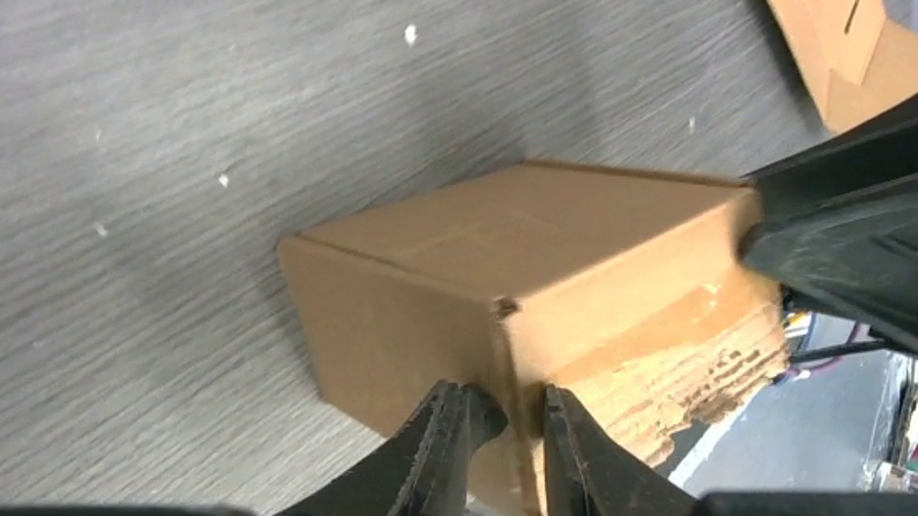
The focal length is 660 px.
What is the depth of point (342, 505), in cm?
7.7
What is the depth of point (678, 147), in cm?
35.0
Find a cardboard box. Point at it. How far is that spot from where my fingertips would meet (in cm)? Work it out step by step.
Where the fingertips would meet: pixel (503, 395), depth ≈ 14.9 cm
Cardboard box: pixel (595, 282), depth ≈ 15.5 cm
Ahead = object depth - fingertip depth = 15.5 - 14.9 = 0.6 cm
Right of the fingertips ≈ 2.2 cm
Down from the fingertips ≈ -2.6 cm
Total distance = √(ahead² + right² + down²) = √(0.6² + 2.2² + (-2.6)²) = 3.5 cm
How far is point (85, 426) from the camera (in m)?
0.176
